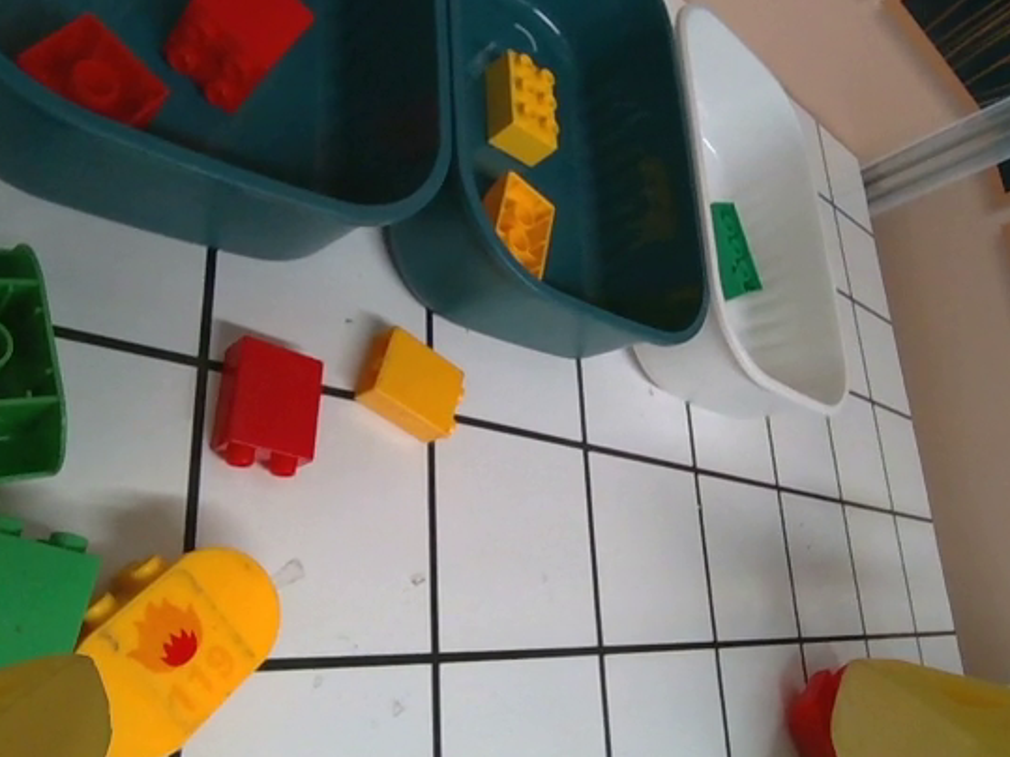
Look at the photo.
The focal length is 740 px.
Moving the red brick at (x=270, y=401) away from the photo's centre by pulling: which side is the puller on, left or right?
left

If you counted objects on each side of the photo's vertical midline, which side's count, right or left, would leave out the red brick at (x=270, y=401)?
right

